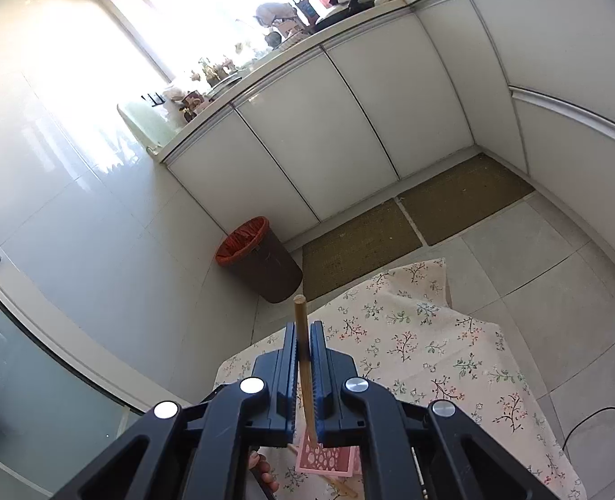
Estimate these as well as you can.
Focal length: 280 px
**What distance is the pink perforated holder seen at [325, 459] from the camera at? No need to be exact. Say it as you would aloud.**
twenty-seven centimetres

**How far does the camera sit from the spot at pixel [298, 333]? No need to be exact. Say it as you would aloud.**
eleven centimetres

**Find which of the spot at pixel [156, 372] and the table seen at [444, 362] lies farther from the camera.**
the spot at pixel [156, 372]

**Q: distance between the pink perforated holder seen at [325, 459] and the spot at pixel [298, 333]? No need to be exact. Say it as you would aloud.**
twenty-seven centimetres

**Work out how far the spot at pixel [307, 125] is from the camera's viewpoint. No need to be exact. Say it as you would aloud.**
one hundred centimetres

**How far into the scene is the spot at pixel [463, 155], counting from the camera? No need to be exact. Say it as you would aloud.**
one hundred seven centimetres

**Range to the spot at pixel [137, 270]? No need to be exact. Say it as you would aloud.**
seventy-four centimetres

